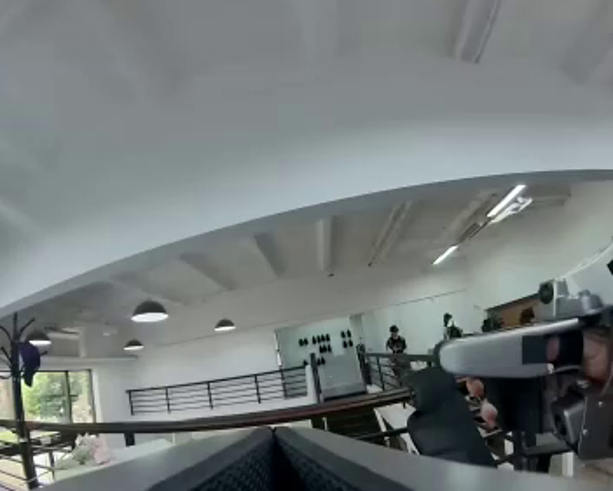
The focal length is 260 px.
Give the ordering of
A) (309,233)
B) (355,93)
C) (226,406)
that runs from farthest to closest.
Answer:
(226,406) > (309,233) > (355,93)

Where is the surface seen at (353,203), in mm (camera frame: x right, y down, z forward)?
(298, -268, 1691)

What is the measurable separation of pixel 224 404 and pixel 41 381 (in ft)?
16.20

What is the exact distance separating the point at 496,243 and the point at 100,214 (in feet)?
28.66

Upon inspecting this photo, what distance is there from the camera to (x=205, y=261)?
16.562 feet

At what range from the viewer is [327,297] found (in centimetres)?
691.8

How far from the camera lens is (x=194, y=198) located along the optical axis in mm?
1727

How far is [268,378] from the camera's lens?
253.03 inches

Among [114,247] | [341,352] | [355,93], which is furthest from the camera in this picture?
[341,352]

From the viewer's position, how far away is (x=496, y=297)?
21.119ft

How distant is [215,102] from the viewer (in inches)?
82.19

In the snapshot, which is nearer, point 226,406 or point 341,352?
point 226,406

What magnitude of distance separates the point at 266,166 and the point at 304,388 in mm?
6432

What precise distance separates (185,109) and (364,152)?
1568 millimetres

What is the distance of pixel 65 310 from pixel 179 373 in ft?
11.39

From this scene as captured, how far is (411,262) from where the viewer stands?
7.29 metres

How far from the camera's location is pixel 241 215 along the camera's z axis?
1626 millimetres

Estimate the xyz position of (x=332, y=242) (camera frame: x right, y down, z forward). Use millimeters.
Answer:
(548, -79, 5558)

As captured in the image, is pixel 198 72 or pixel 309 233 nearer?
pixel 198 72

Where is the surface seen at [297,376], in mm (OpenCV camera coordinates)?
(-183, 3553, 6565)

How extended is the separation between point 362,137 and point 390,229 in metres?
3.67

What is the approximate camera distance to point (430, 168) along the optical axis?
1.67 m

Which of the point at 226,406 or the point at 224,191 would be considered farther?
the point at 226,406
